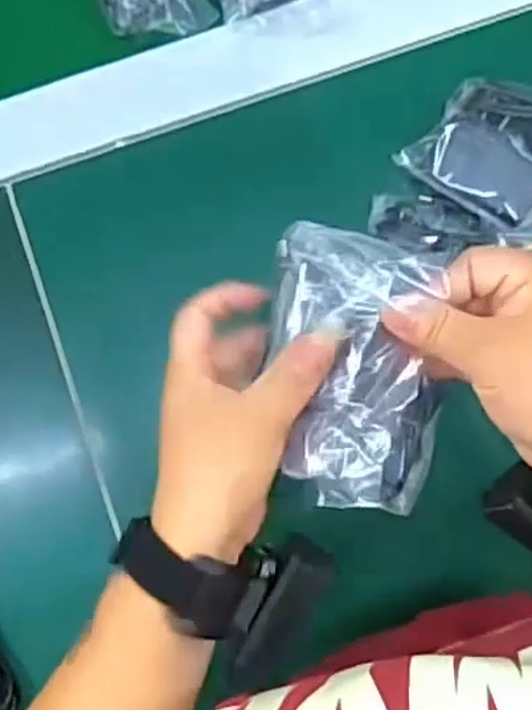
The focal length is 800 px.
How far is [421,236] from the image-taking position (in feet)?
1.636

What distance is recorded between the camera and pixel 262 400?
13.40 inches

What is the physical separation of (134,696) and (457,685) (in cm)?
14.7

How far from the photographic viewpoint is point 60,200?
562 millimetres

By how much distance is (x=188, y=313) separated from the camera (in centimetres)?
37.5

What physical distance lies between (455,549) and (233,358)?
0.873ft

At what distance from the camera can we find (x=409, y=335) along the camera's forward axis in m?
0.329

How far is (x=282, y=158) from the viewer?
607 millimetres

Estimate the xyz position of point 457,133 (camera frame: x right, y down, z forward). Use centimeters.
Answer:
(11.7, -13.3, 49.0)

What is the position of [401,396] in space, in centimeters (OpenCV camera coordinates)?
(5.8, 1.8, 33.8)

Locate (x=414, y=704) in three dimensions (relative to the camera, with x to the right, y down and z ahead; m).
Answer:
(0.050, 0.117, 0.256)

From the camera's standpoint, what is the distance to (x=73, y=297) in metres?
0.580

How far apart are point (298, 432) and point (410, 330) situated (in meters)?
0.068

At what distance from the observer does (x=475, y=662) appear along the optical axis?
268 millimetres

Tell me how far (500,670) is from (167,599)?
0.141 metres

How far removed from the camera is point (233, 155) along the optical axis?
1.951 feet

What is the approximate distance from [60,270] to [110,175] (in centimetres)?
7.4
